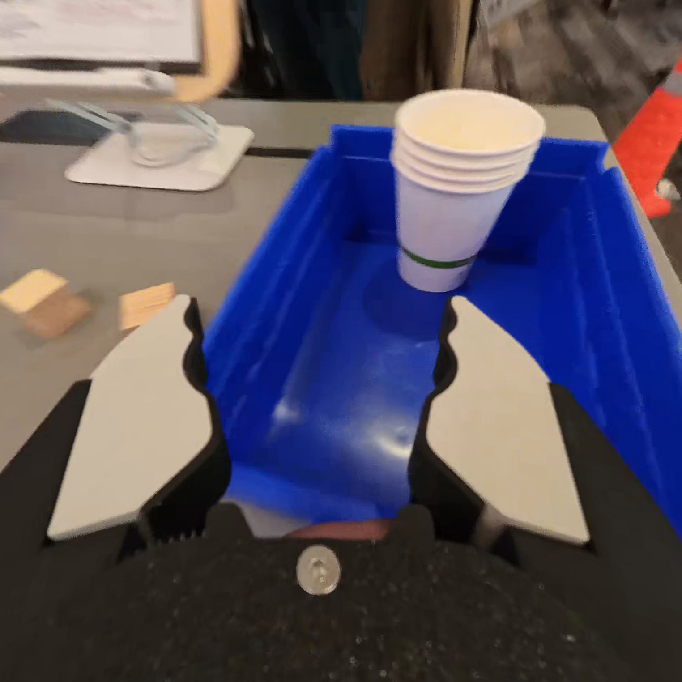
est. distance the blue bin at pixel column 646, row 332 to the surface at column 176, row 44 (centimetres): 41.8
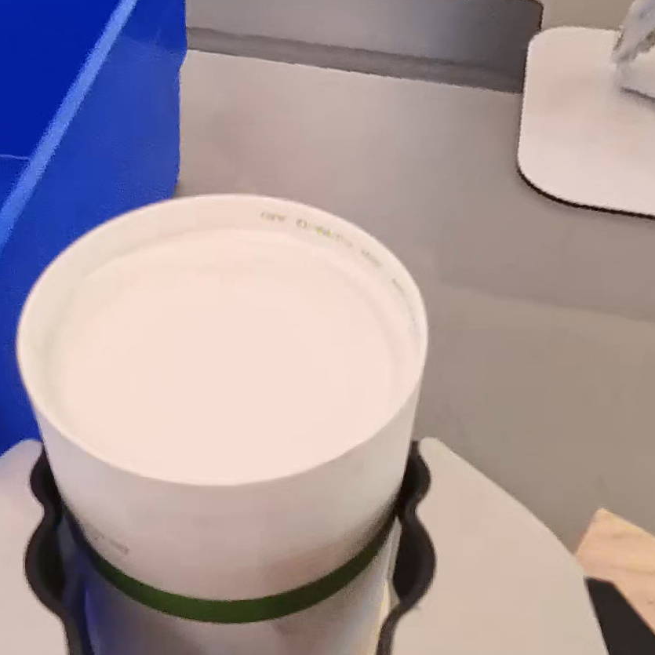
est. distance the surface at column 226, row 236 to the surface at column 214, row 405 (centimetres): 3.8
